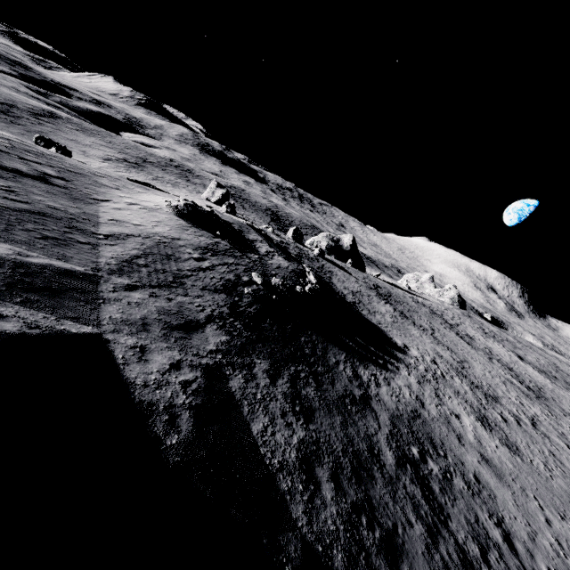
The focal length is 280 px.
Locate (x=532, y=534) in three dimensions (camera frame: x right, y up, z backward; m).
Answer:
(10.16, -10.27, -11.71)

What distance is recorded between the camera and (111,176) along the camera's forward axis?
2453cm

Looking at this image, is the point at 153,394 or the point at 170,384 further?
the point at 170,384

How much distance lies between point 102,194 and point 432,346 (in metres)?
32.9

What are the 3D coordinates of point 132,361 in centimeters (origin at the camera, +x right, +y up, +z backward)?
(-412, -206, -770)

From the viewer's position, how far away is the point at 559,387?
45.5 metres

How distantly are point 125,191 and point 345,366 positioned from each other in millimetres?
20362

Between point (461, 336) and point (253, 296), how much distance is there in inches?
1650

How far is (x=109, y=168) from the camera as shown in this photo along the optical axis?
48.6 m

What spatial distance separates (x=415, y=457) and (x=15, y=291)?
50.4 ft

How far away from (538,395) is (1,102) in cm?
9402

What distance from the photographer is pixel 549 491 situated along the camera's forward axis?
15.7 meters

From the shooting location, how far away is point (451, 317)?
5797cm

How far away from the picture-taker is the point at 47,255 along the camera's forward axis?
32.9ft

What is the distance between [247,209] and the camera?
79.6 meters

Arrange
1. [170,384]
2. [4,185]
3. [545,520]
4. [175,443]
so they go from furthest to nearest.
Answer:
[545,520] → [4,185] → [170,384] → [175,443]

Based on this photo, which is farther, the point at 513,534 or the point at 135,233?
the point at 135,233

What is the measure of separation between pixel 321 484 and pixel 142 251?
488 inches

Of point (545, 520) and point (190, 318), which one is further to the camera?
point (545, 520)

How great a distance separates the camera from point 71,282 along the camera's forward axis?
9.23 metres

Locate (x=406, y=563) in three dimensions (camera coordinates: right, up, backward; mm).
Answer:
(3106, -7111, -7281)

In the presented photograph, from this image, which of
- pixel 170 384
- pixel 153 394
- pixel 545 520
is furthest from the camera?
pixel 545 520

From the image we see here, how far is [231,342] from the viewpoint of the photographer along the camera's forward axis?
39.4ft
